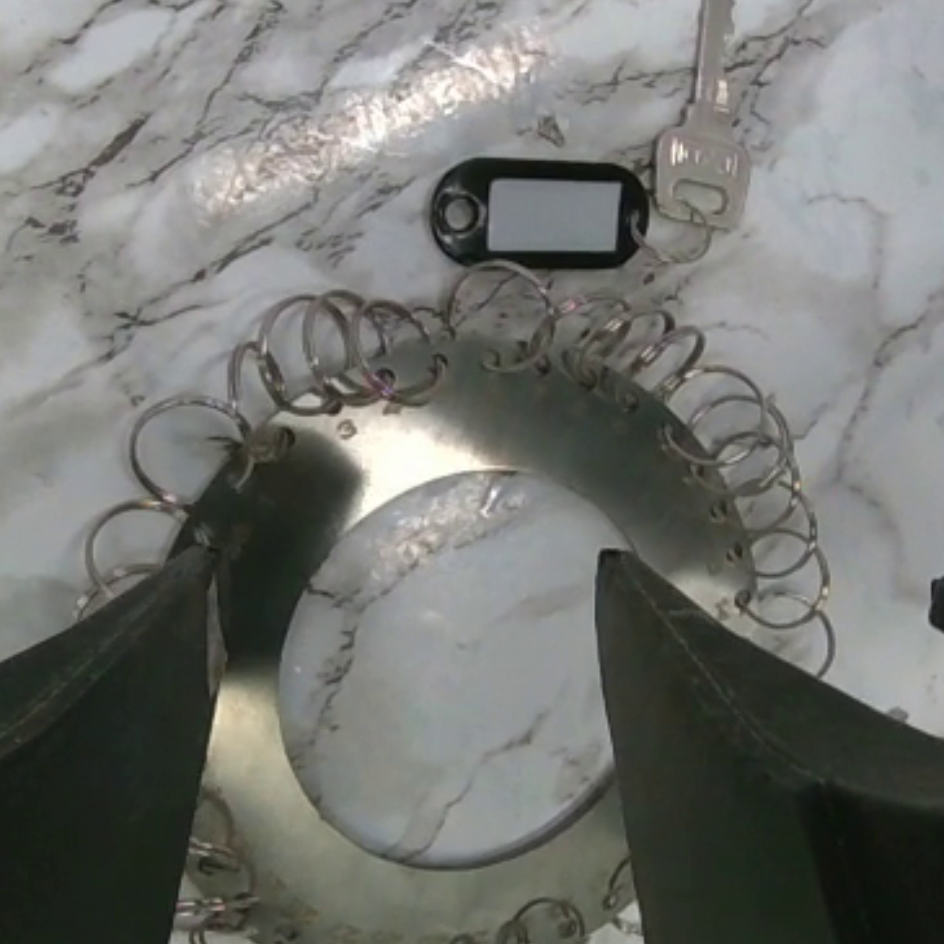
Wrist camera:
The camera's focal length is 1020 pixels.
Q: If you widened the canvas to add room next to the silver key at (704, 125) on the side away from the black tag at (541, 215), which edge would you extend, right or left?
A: right
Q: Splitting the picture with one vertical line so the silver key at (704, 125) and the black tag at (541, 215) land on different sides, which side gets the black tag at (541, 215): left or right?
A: left
